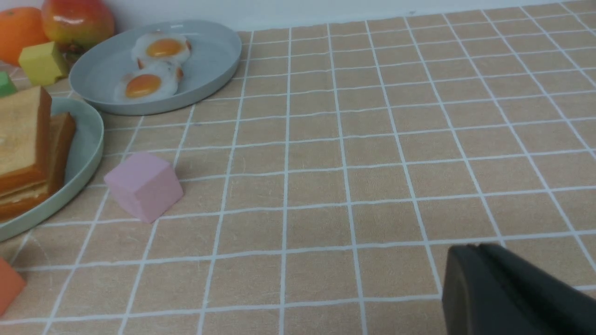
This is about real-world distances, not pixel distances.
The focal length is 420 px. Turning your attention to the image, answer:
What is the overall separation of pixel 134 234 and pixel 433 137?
0.818 ft

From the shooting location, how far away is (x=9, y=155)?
1.042 feet

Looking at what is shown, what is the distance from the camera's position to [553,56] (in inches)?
17.09

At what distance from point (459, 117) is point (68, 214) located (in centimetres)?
33.3

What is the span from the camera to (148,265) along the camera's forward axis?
0.288 m

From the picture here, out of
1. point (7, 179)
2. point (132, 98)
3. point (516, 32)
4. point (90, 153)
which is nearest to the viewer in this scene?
point (7, 179)

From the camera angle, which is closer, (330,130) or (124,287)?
(124,287)

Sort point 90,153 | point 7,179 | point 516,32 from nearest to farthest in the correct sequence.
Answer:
point 7,179 < point 90,153 < point 516,32

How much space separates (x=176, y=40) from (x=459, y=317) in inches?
19.68

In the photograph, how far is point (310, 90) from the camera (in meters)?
0.432

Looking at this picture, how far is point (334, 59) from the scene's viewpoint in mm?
473

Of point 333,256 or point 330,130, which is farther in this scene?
point 330,130

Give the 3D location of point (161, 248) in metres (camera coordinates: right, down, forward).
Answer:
(-0.102, 0.051, 0.298)

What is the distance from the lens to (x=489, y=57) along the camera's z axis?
0.446 m

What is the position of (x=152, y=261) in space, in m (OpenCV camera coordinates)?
(-0.106, 0.059, 0.290)

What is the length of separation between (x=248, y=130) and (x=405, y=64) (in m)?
0.186

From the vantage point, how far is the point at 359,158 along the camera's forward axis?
1.136ft

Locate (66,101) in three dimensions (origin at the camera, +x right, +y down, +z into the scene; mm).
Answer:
(-235, -72, 415)

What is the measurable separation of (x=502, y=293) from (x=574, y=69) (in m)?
0.412

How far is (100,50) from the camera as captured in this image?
496 millimetres

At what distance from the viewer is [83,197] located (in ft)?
1.126

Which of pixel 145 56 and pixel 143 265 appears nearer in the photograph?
pixel 143 265

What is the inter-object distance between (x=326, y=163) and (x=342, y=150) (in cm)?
2.1
